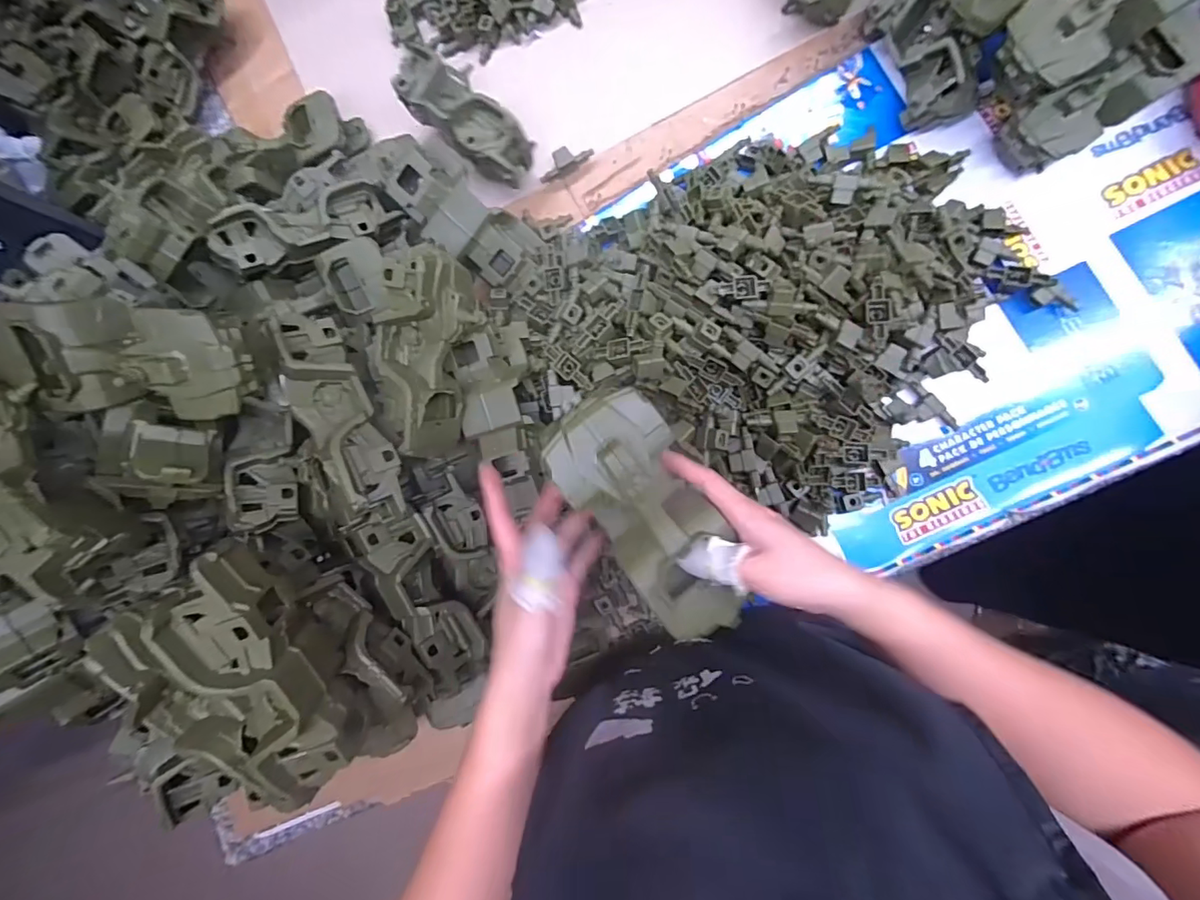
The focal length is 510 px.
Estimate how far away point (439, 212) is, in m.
0.504
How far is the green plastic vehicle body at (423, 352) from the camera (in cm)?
44.9
